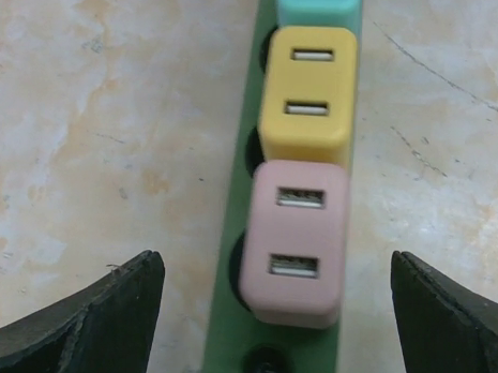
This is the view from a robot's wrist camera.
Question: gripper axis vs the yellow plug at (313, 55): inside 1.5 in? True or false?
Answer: false

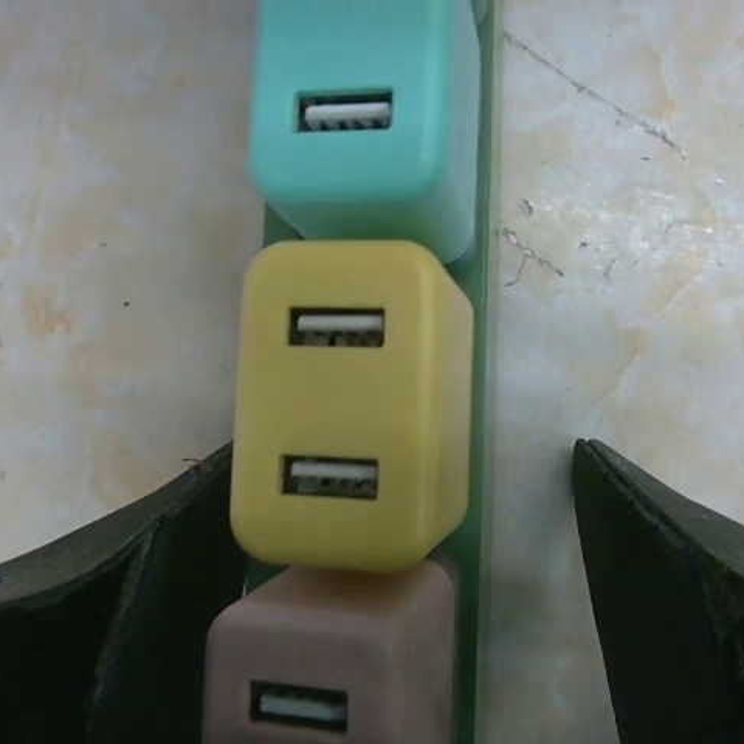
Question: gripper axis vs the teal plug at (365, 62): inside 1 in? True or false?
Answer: false

